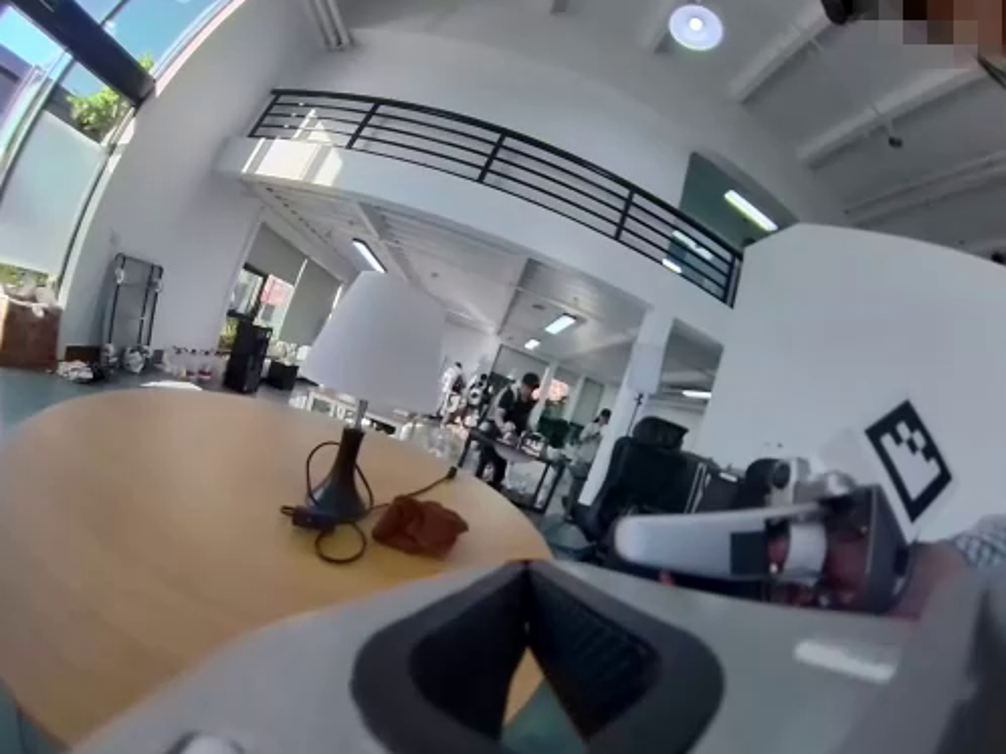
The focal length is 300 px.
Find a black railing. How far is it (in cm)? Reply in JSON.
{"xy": [457, 144], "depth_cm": 243.4}
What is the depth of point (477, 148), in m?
2.470
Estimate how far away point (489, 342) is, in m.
4.765
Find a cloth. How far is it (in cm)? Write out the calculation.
Pixel: (423, 530)
Edge pixels: (385, 515), (456, 539)
Size in the image = sqrt((456 - 385)^2 + (539 - 515)^2) = 75 px
Physical size: about 10.5 cm
Distance = focal length * physical size / size in the image = 300 * 10.5 / 75 = 42.0 cm
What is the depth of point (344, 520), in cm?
38.6
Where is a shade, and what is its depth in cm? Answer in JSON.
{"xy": [376, 352], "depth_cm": 35.1}
